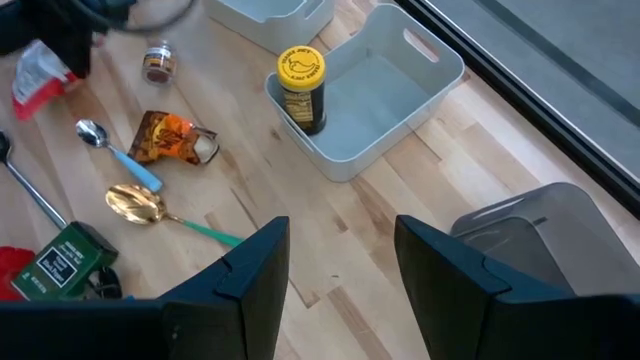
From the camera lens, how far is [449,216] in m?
0.375

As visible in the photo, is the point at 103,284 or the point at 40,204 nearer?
the point at 103,284

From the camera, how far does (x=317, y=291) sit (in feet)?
1.151

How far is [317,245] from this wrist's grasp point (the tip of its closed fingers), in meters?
0.267

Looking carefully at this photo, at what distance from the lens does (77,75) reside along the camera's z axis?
1.285 feet

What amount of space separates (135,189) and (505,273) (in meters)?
0.401

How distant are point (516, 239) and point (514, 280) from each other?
13.62 inches

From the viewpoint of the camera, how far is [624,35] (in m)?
1.382

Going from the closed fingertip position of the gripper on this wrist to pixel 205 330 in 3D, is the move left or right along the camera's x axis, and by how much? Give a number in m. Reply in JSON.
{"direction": "left", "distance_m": 0.026}

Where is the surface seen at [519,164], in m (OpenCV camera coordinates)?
(0.246, -0.016, 0.396)

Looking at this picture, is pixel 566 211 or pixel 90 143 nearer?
pixel 566 211

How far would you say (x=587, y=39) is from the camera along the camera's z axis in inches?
58.48

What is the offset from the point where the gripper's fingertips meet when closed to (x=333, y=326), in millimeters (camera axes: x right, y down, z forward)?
(5, 136, 229)

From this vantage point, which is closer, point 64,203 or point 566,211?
point 566,211

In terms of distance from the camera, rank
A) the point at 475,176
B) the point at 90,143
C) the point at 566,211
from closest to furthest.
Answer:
the point at 566,211
the point at 475,176
the point at 90,143

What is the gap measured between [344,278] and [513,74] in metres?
0.346

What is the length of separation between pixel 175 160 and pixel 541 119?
1.520 feet

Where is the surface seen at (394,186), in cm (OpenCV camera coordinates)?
(9.1, 1.0, 39.2)

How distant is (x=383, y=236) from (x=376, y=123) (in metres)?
0.146

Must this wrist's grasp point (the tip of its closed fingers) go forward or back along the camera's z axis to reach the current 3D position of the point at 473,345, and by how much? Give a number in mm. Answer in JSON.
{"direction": "back", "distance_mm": 46}

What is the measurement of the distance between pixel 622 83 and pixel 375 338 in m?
1.811

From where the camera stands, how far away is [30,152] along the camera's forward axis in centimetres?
42.8

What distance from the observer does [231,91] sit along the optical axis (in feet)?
1.487

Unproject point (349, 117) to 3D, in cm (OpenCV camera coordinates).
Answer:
(4.1, -7.9, 42.7)

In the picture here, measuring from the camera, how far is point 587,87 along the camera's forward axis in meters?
1.497

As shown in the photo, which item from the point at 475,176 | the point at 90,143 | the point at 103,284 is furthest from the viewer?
the point at 90,143

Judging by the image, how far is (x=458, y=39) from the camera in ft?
1.486
